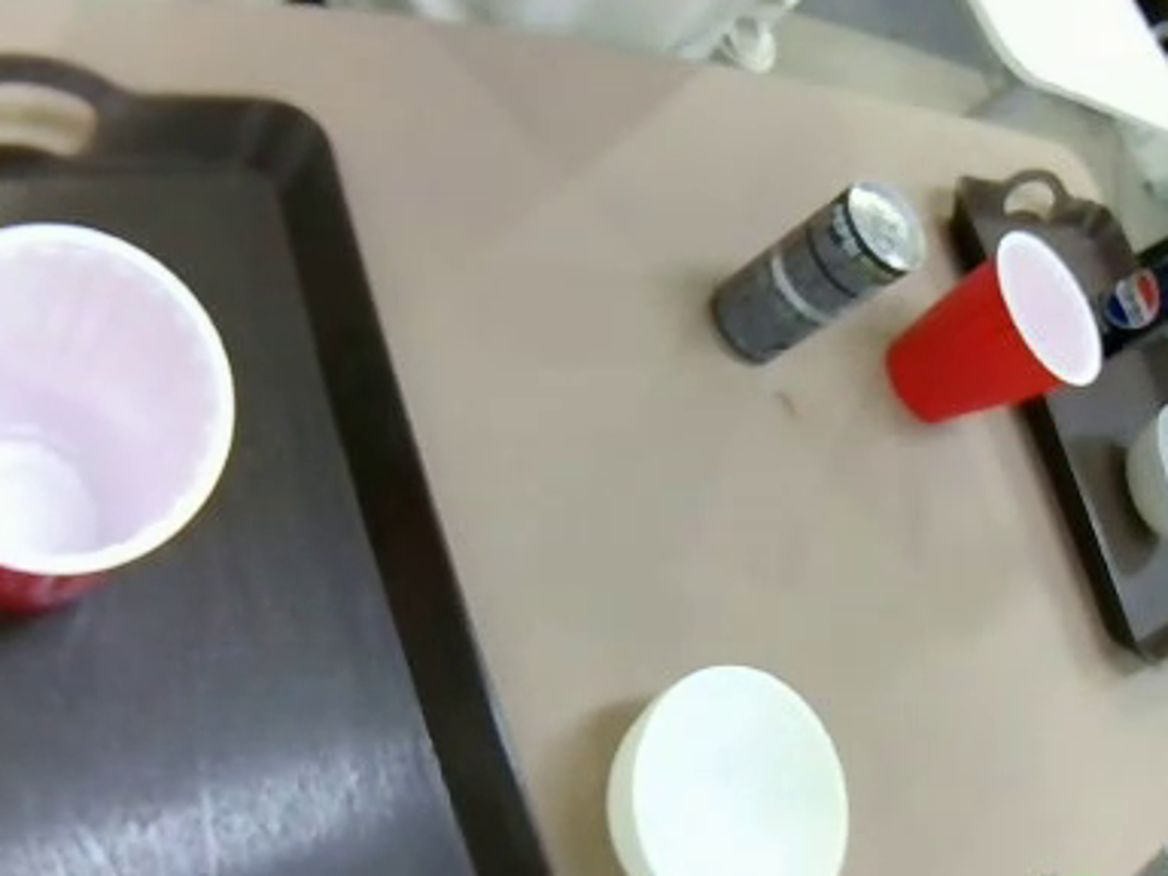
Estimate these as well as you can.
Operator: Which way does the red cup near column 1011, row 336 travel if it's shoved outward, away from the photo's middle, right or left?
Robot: right
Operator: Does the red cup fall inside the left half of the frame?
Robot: no
